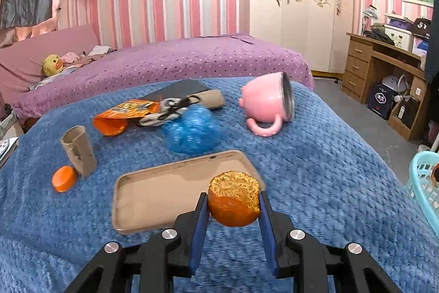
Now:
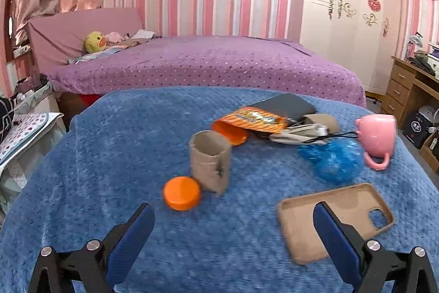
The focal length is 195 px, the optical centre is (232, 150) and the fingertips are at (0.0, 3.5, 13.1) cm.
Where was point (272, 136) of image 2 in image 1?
[141, 121]
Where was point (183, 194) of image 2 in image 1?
[62, 179]
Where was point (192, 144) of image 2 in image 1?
[63, 138]
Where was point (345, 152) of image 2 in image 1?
[188, 120]
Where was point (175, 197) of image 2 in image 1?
[57, 181]
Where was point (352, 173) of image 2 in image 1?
[201, 142]
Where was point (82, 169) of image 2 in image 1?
[16, 173]
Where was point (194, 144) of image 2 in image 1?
[63, 137]
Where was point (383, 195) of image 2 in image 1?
[265, 163]
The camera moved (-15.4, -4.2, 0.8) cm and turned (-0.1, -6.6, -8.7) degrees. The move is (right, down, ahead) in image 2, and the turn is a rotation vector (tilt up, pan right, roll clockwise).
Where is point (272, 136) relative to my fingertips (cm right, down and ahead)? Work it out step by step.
In image 1: (141, 121)
Lens distortion: too large to triangulate
Depth ≈ 27.5 cm
Right of the camera = (x - centre x) * depth / focal length = (272 - 232) * 27.5 / 195 = 5.6 cm
Down from the camera = (y - centre y) * depth / focal length = (136 - 150) * 27.5 / 195 = -2.0 cm
From the fingertips = (right, down, depth) - fingertips = (5.6, -2.0, 27.5) - (0.0, 3.5, 13.1) = (5.6, -5.5, 14.4) cm
If I closed now, would that point be between the fingertips? no
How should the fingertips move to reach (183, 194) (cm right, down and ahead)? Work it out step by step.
In image 1: (62, 179)
Lens distortion: too large to triangulate
Depth ≈ 19.6 cm
Right of the camera ≈ -5.2 cm
Down from the camera ≈ 4.6 cm
From the fingertips = (right, down, depth) - fingertips = (-5.2, 4.6, 19.6) - (0.0, 3.5, 13.1) = (-5.2, 1.1, 6.5) cm
If I closed now, would that point be between the fingertips? no
